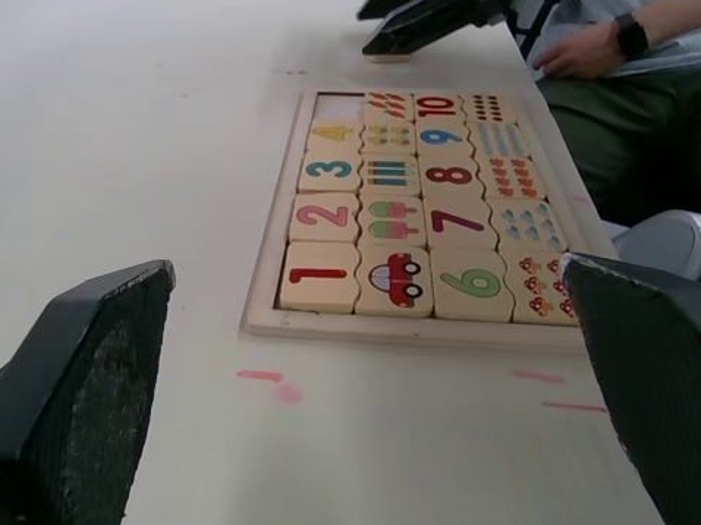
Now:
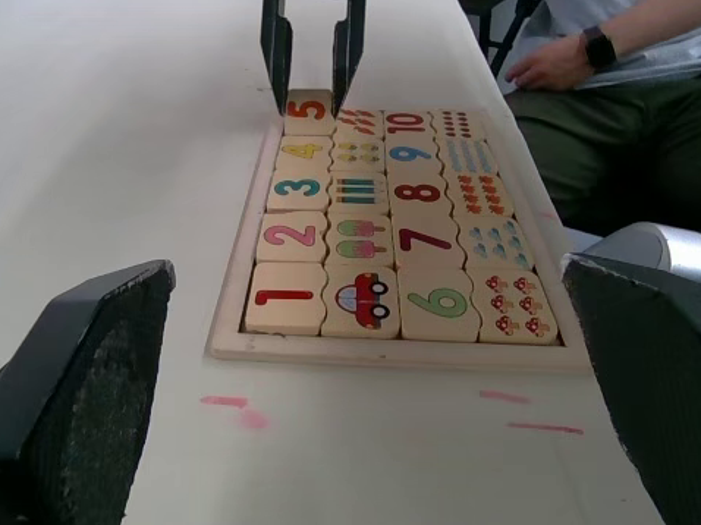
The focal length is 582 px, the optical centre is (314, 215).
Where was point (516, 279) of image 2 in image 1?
[550, 261]
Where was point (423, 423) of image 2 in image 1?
[456, 400]
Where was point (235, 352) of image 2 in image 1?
[270, 328]
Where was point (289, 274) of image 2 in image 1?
[322, 253]
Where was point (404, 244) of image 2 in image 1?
[436, 225]
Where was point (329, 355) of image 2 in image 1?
[363, 333]
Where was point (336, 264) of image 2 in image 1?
[369, 244]
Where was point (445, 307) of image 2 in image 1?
[478, 287]
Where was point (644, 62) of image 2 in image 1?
[677, 49]
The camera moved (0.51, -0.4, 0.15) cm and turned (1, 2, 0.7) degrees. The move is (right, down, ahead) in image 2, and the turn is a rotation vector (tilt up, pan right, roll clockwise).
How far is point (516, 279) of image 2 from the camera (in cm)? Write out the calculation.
Same point in image 1: (550, 261)
Lens distortion: small
With the camera's turn undone = (550, 261) rotated by (-1, -2, -0.7) degrees = (528, 268)
Parallax in x = 528 - 516 = 12 px
Pixels from centre = 528 - 314 = 214 px
Depth = (focal length * move right - pixels from centre * move ahead) / parallax = (582 * 0.51 - 214 * 0.15) / 12 = (296.82 - 32.1) / 12 = 264.72 / 12 = 22.1 cm
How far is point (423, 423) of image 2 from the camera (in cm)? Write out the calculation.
Same point in image 1: (456, 400)
Lens distortion: small
With the camera's turn undone = (456, 400) rotated by (-1, -2, -0.7) degrees = (438, 408)
Parallax in x = 438 - 423 = 15 px
Pixels from centre = 438 - 314 = 124 px
Depth = (focal length * move right - pixels from centre * move ahead) / parallax = (582 * 0.51 - 124 * 0.15) / 15 = (296.82 - 18.6) / 15 = 278.22 / 15 = 18.5 cm
